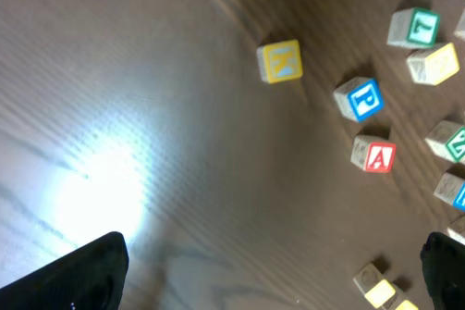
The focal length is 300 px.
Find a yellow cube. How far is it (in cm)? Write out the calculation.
Position in the image: (279, 55)
Opposite edges: (259, 66), (299, 58)
Span in the image = sqrt((299 - 259)^2 + (66 - 58)^2) = 41 px
Real span ≈ 3.5 cm
Distance = focal length * real span / span in the image = 300 * 3.5 / 41 = 25.6 cm
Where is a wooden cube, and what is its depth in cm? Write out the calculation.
Position in the image: (433, 63)
Opposite edges: (428, 49), (440, 82)
Span in the image = sqrt((440 - 428)^2 + (82 - 49)^2) = 35 px
Real span ≈ 3.4 cm
Distance = focal length * real span / span in the image = 300 * 3.4 / 35 = 29.1 cm
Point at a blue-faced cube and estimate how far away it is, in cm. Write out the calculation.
Position in the image: (357, 95)
Opposite edges: (339, 109), (378, 89)
Span in the image = sqrt((378 - 339)^2 + (109 - 89)^2) = 44 px
Real span ≈ 4.0 cm
Distance = focal length * real span / span in the image = 300 * 4.0 / 44 = 27.3 cm
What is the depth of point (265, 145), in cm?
29.8
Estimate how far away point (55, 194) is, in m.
0.266
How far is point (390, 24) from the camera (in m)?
0.292
